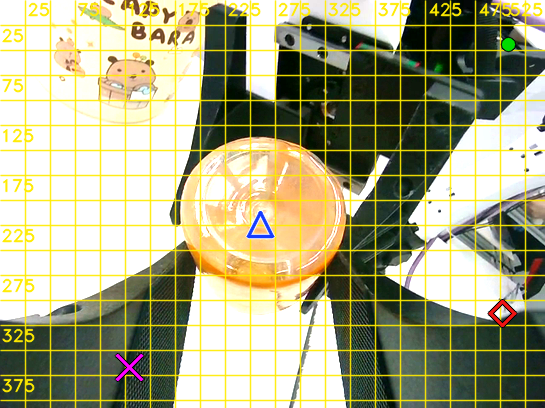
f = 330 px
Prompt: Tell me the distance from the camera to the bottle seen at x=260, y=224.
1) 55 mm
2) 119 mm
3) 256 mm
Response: 2) 119 mm

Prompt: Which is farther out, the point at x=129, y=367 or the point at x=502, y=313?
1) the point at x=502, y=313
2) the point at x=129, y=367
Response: 1) the point at x=502, y=313

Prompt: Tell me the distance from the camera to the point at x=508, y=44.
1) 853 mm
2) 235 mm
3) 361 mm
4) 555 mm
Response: 2) 235 mm

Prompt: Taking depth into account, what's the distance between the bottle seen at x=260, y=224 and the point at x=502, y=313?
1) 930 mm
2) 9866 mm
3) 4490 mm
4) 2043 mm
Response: 1) 930 mm

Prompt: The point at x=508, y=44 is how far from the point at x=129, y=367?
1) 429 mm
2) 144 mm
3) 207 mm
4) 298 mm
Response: 4) 298 mm

